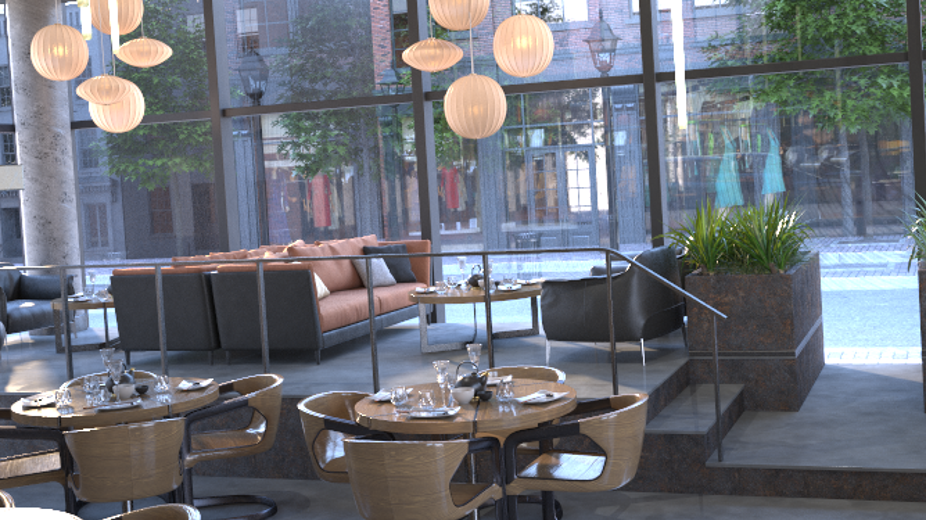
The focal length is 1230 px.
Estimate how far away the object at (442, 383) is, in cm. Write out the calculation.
Opposite edges: (437, 359), (447, 405)
True size ≈ 22.2 cm
Apparent size = √((447 − 437)² + (405 − 359)²) = 47 px
Distance = focal length × true size ÷ apparent size = 1230 × 22.2 ÷ 47 = 581.0 cm
